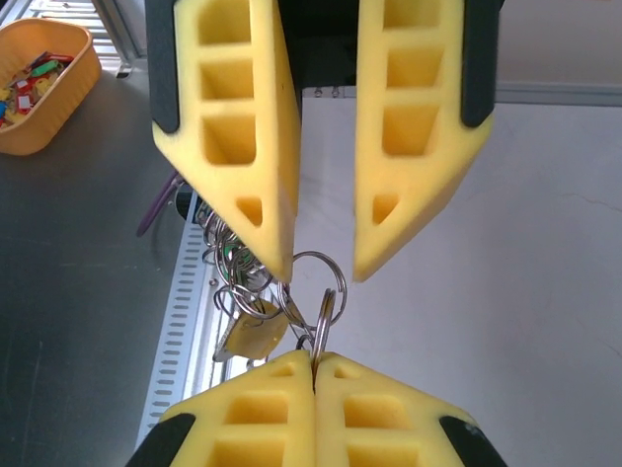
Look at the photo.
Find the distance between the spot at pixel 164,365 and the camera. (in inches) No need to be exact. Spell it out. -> seventeen inches
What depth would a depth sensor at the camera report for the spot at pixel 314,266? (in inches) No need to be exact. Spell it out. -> twenty inches
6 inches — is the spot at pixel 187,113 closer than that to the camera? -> yep
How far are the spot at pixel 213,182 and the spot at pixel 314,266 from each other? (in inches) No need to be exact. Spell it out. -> seventeen inches
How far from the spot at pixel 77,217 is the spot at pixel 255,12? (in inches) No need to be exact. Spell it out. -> twenty-two inches
